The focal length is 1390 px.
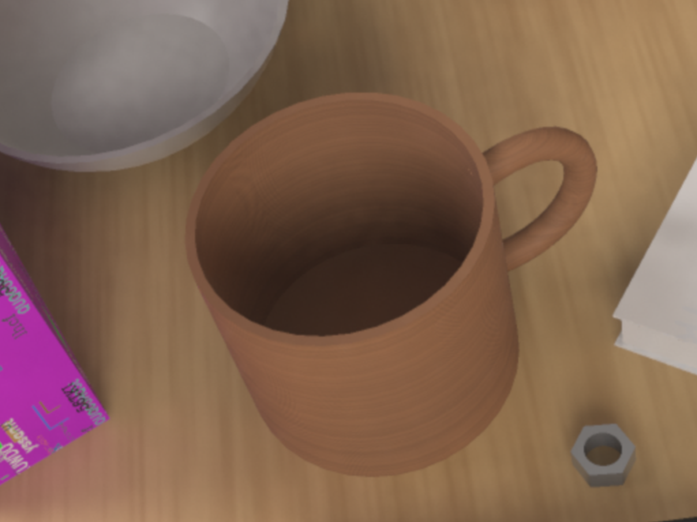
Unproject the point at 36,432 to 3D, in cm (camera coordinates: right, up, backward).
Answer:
(-10.1, -5.6, -44.4)

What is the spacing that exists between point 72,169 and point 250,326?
14.2 centimetres

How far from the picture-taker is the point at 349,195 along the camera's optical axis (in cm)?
45.4

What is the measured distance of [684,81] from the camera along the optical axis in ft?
1.633

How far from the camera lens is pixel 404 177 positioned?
44.3 cm

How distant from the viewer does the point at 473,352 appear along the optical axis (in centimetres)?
40.0

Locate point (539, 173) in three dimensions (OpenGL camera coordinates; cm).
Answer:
(6.5, 3.0, -48.6)

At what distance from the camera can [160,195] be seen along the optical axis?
1.683ft

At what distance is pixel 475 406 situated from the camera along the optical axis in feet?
1.377

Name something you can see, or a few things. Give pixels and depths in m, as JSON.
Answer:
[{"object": "nut", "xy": [599, 439], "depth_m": 0.420}, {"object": "bowl", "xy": [113, 42], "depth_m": 0.559}, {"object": "mug", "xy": [363, 256], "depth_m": 0.475}]

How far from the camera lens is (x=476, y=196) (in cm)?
41.4

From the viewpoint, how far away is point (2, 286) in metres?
0.392

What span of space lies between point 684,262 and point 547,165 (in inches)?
2.80

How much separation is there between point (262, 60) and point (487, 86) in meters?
0.085
